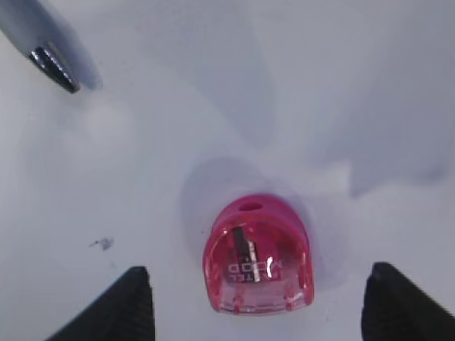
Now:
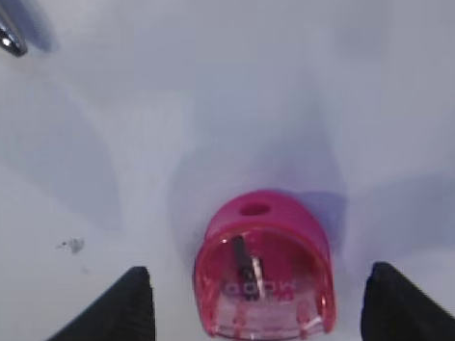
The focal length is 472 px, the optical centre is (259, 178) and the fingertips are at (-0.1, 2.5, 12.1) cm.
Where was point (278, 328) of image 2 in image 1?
[268, 303]
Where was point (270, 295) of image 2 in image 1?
[263, 273]
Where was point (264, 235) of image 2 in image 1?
[257, 227]
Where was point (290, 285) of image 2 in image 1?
[278, 264]
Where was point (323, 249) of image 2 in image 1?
[303, 237]
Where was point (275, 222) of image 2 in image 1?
[266, 215]
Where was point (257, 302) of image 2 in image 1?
[252, 283]
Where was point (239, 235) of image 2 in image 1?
[239, 226]
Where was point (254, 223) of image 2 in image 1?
[250, 217]
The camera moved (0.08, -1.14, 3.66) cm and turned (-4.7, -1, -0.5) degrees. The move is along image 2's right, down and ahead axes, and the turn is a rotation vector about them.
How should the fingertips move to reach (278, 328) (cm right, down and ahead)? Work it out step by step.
Match in image 1: (268, 303)
Lens distortion: small
Without the rotation = (268, 303) rotated by (4.7, 1, 0.5) degrees = (275, 263)
Parallax in y = 263 - 328 = -65 px
Pixels from centre = 263 - 178 = 85 px
Depth = (focal length · move down - pixels from centre · move ahead) / parallax = (472 · (-1.14) - 85 · 3.66) / (-65) = (-538.08 - 311.1) / (-65) = -849.18 / (-65) = 13.1 cm
Right of the camera = (x - centre x) · depth / focal length = (278 - 259) · 13.1 / 472 = 0.5 cm
Down from the camera = (y - centre y) · depth / focal length = (328 - 178) · 13.1 / 472 = 4.2 cm
Offset = (right, down, depth) - fingertips = (0.5, 4.2, 13.1) - (-0.1, 2.5, 12.1) = (0.6, 1.7, 1.0) cm
Between the fingers? no
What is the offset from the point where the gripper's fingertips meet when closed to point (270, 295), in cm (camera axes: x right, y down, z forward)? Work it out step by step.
Match in image 1: (263, 273)
Lens distortion: small
Without the rotation = (263, 273) rotated by (4.7, 1, 0.5) degrees = (270, 233)
Parallax in y = 233 - 295 = -62 px
Pixels from centre = 233 - 178 = 55 px
Depth = (focal length · move down - pixels from centre · move ahead) / parallax = (472 · (-1.14) - 55 · 3.66) / (-62) = (-538.08 - 201.3) / (-62) = -739.38 / (-62) = 11.9 cm
Right of the camera = (x - centre x) · depth / focal length = (270 - 259) · 11.9 / 472 = 0.3 cm
Down from the camera = (y - centre y) · depth / focal length = (295 - 178) · 11.9 / 472 = 2.9 cm
Offset = (right, down, depth) - fingertips = (0.3, 2.9, 11.9) - (-0.1, 2.5, 12.1) = (0.4, 0.4, -0.2) cm
Between the fingers? yes
